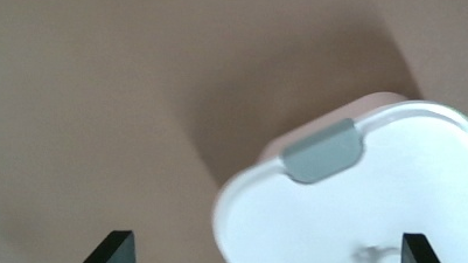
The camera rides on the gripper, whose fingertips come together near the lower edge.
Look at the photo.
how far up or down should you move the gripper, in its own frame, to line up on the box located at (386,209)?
5.6 centimeters down
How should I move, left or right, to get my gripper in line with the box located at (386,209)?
right
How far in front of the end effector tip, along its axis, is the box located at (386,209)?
19.9 centimeters
